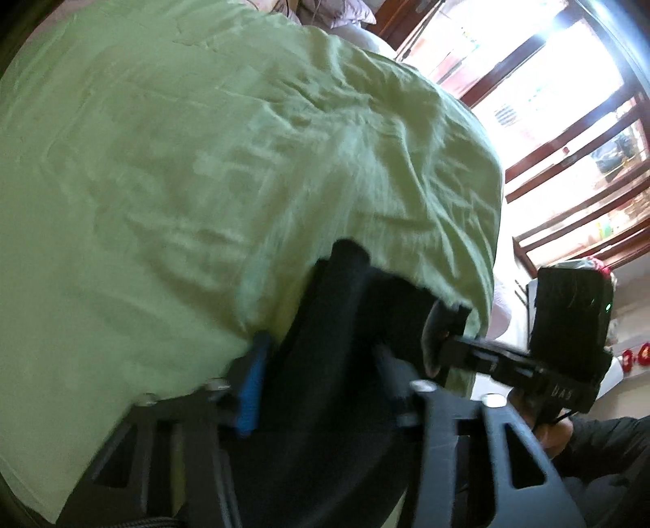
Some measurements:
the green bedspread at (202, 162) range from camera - 5.0 inches.
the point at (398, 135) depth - 7.6 inches.
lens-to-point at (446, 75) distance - 46.2 inches.
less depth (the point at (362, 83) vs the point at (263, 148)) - The point at (263, 148).
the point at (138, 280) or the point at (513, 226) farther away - The point at (513, 226).
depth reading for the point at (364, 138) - 7.3 inches.
